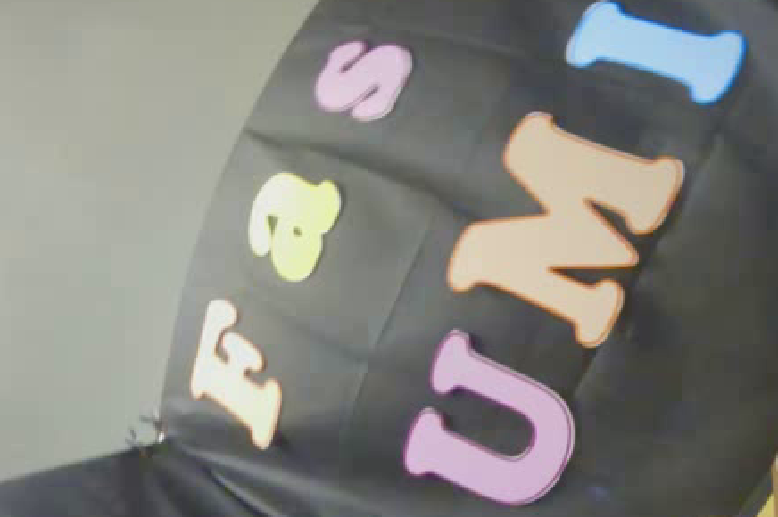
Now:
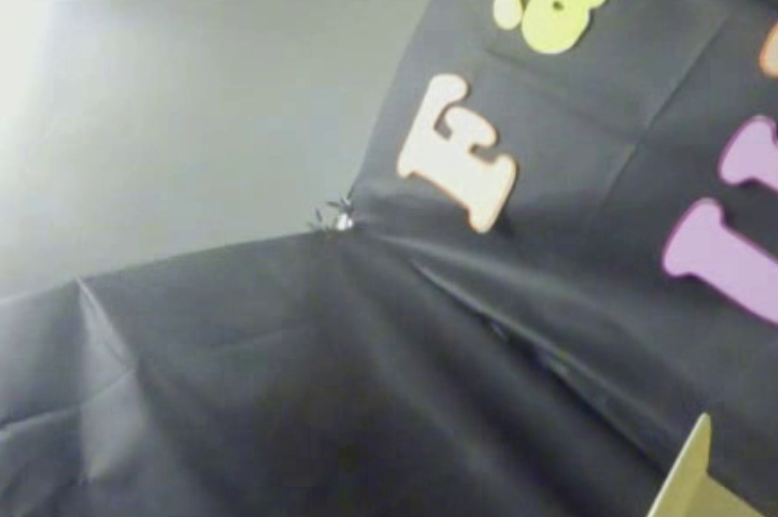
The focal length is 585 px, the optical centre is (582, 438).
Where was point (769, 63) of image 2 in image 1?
[455, 279]
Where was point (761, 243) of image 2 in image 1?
[477, 440]
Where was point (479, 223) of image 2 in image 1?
[260, 441]
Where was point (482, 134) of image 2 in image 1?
[252, 359]
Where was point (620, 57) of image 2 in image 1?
[347, 282]
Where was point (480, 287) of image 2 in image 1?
[270, 496]
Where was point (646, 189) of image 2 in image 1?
[382, 403]
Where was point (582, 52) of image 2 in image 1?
[319, 279]
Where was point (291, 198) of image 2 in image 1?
[109, 418]
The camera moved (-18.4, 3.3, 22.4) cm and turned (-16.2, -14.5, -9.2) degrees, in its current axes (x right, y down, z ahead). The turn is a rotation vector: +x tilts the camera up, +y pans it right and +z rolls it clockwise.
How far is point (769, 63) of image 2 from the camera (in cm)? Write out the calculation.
Match in image 1: (455, 279)
Lens distortion: too large to triangulate
Depth ≈ 68.4 cm
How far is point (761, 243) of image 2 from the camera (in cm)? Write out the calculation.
Match in image 1: (477, 440)
Lens distortion: too large to triangulate
Depth ≈ 85.7 cm
